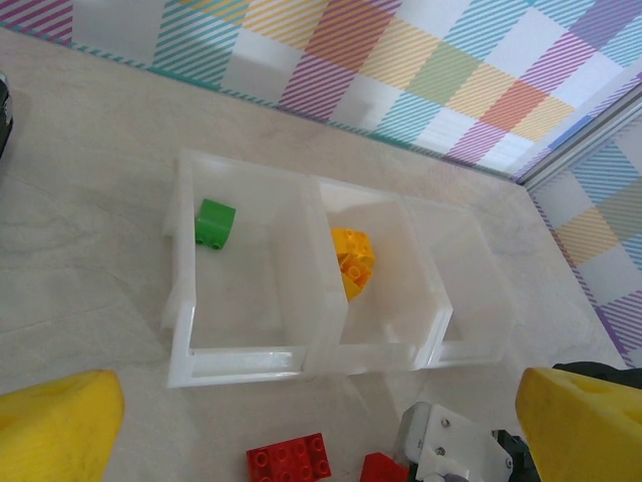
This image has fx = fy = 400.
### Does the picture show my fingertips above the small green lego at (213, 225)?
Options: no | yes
no

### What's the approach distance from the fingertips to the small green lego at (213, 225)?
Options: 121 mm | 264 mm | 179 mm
264 mm

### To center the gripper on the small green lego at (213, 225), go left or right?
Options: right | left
left

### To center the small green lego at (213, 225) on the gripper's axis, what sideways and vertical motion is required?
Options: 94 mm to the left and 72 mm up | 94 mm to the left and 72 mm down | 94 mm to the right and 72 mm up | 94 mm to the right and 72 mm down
94 mm to the left and 72 mm down

